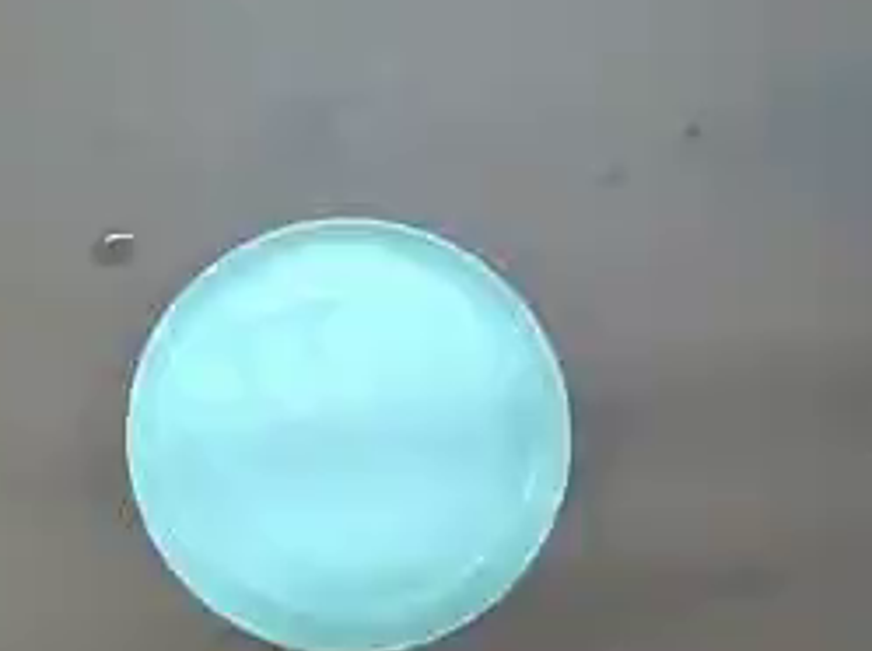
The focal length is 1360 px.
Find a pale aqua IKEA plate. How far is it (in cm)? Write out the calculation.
Position in the image: (351, 428)
Endpoints: (127, 437), (569, 437)
Span in the image = 569 - 127 = 442 px
True span ≈ 18.4 cm
Depth = focal length * true span / span in the image = 1360 * 18.4 / 442 = 56.6 cm
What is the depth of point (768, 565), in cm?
59.5
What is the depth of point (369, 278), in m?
0.564
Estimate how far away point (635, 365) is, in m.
0.576
